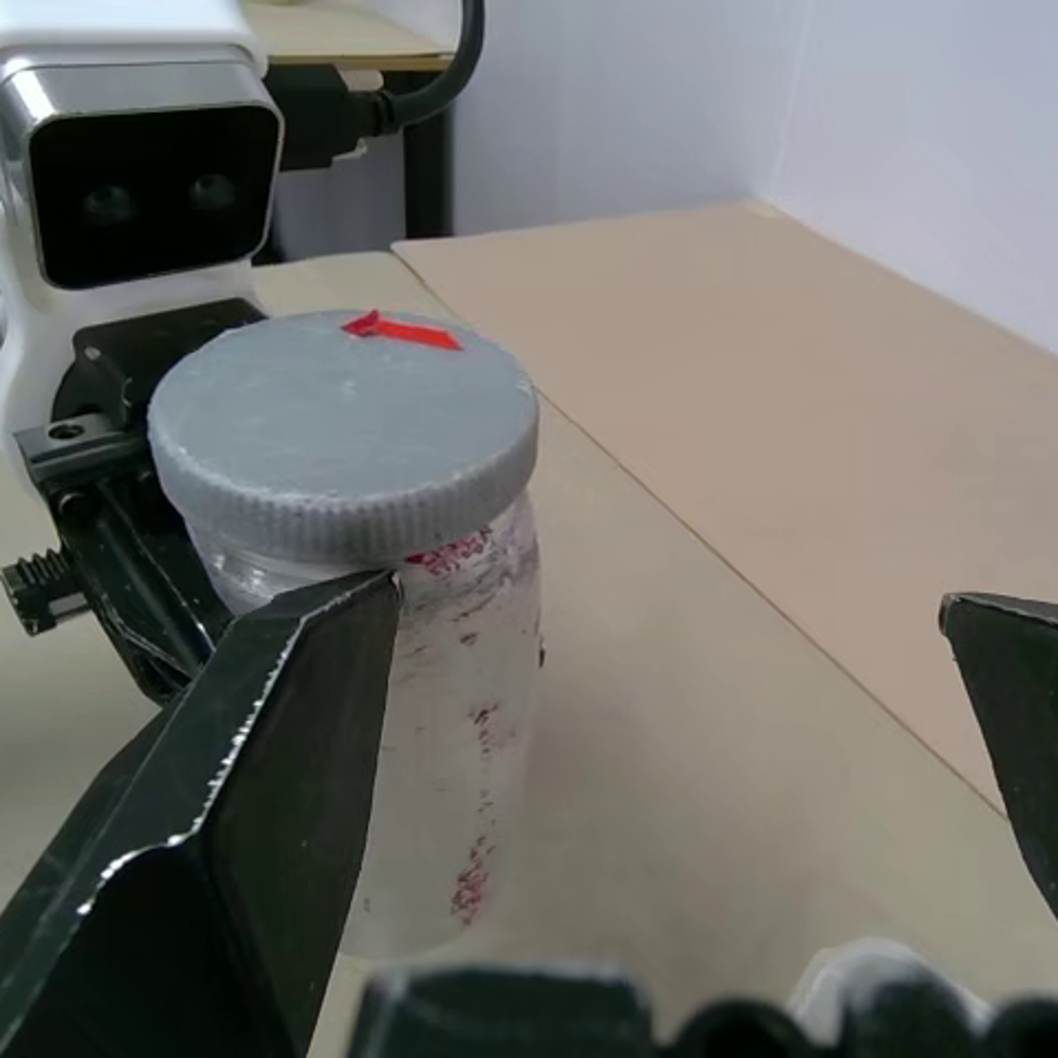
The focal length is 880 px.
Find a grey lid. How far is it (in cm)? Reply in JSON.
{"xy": [309, 441], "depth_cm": 11.2}
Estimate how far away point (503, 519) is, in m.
0.122
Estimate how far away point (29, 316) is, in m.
0.160
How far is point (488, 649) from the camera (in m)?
0.130
